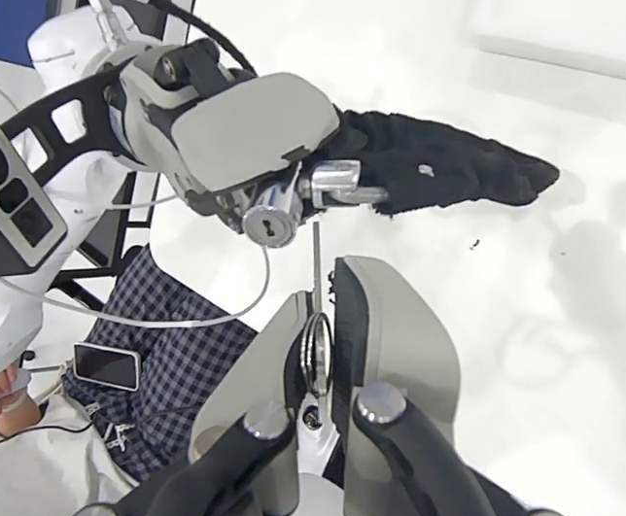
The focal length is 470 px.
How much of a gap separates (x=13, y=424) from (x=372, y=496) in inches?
37.33

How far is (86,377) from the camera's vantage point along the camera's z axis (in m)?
0.890

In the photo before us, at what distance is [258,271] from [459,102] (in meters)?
0.317

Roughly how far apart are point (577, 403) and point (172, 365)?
0.615 metres

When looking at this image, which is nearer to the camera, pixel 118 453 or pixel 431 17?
pixel 431 17

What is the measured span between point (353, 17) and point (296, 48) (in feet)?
0.260

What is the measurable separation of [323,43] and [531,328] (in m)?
0.380

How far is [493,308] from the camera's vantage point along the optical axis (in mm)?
430

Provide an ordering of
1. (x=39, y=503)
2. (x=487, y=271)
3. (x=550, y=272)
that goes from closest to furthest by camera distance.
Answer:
(x=550, y=272) → (x=487, y=271) → (x=39, y=503)

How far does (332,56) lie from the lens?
52.6cm

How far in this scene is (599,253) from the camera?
14.79 inches

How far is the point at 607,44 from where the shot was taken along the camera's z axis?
0.340 m

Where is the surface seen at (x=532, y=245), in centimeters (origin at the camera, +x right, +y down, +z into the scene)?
(19.7, -1.2, 40.9)

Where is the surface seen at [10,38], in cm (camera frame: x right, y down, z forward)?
(-118.8, -86.0, 187.2)

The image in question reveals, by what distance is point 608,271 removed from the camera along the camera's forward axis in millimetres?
371

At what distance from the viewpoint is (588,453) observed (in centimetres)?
38.0

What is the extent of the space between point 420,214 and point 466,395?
0.619 feet

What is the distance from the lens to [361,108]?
19.97 inches

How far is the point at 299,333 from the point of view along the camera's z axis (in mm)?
115

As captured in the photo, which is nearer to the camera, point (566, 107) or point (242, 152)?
point (242, 152)

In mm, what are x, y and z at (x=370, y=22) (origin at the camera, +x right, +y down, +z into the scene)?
(59, -247, 495)

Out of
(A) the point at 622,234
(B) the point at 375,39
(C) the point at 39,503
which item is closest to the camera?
(A) the point at 622,234
